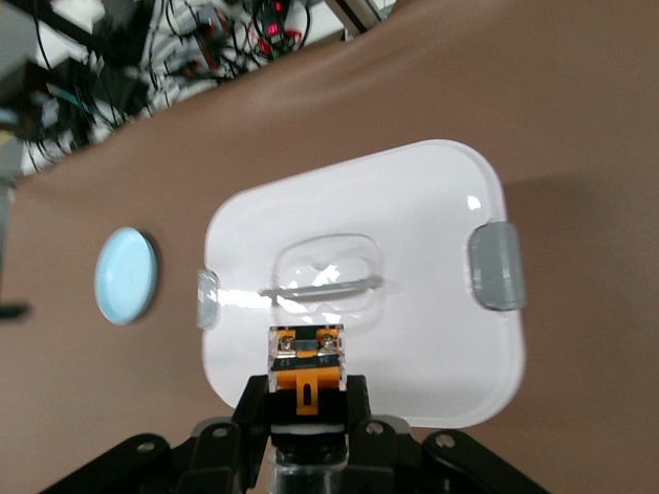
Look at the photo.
**Question:** Need depth of the white lidded box seen at <426, 206> from the camera.
**Answer:** I'd estimate 333 millimetres.

**Question:** distance camera the orange switch seen at <305, 361>
**Answer:** Somewhere near 145 millimetres.

**Question:** The blue plate seen at <126, 276> is how far from the camera?
**Answer:** Somewhere near 779 millimetres.

**Question:** How far apart are the orange switch seen at <305, 361> and the blue plate seen at <126, 276> in real space, point to point?
**Answer:** I get 740 millimetres.

**Question:** Out of the point at <43, 355> and the point at <319, 471>, which is closer in?
**Answer:** The point at <319, 471>.

**Question:** Given 910 millimetres, is the point at <581, 386> nearer the camera than that? Reply YES or NO.
**Answer:** YES

**Question:** Distance from the point at <43, 355> to the point at <581, 386>?
**Answer:** Roughly 1062 millimetres.

